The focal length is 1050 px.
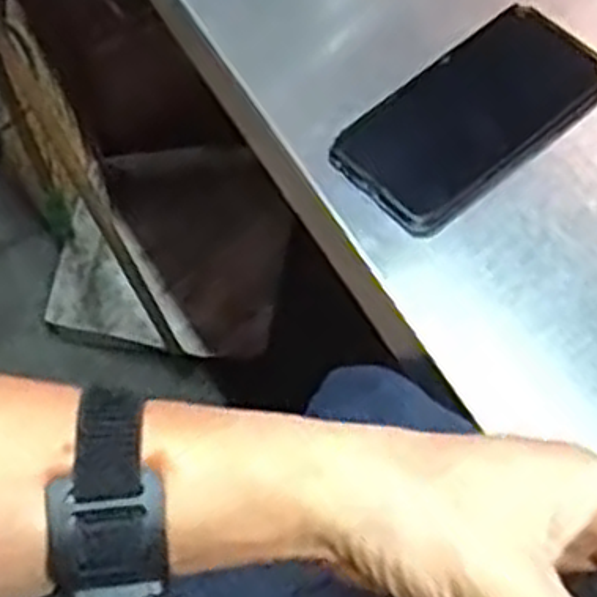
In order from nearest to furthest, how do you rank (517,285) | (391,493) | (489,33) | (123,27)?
(391,493) < (517,285) < (489,33) < (123,27)

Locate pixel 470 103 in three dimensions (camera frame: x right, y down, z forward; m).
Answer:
(0.099, -0.113, 0.618)

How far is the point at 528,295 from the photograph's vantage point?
57.0 centimetres

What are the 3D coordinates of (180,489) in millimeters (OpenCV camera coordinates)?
(-36, 58, 320)

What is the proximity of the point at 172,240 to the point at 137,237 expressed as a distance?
0.156 ft

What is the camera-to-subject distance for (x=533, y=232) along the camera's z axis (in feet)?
1.93

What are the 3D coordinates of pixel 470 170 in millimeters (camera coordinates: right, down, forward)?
(95, -71, 596)

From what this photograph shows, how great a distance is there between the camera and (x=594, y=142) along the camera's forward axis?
62.1 centimetres

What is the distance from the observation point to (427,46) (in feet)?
2.12

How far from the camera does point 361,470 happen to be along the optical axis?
0.33m

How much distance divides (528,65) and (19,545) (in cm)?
43.8

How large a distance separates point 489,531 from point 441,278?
27.1 cm

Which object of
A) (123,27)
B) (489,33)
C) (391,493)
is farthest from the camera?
(123,27)

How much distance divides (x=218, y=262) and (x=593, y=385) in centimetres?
86.6

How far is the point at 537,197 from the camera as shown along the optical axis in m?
0.60

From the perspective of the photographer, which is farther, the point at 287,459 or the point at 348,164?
the point at 348,164

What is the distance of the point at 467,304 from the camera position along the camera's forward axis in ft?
1.85

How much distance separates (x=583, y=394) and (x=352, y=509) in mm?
250

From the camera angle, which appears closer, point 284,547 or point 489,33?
point 284,547

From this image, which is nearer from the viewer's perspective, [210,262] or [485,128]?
[485,128]

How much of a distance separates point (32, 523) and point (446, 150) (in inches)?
14.29

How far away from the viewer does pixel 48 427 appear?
0.32 m

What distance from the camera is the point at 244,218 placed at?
4.468 feet
